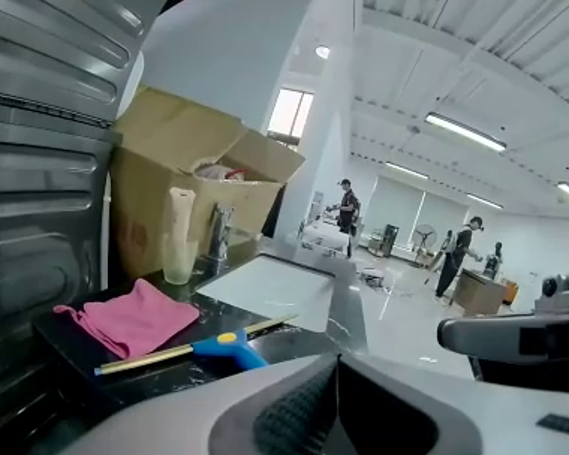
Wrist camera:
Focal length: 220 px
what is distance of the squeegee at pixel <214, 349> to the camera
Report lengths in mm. 281 mm, roughly.
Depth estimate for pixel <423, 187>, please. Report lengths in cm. Roughly 365.5 cm.
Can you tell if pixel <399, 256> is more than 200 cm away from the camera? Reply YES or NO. YES.
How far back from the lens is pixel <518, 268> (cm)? Roughly 310.4 cm.
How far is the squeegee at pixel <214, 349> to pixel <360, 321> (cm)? I get 34.6 cm.
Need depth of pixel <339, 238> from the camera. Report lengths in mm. 2043 mm.
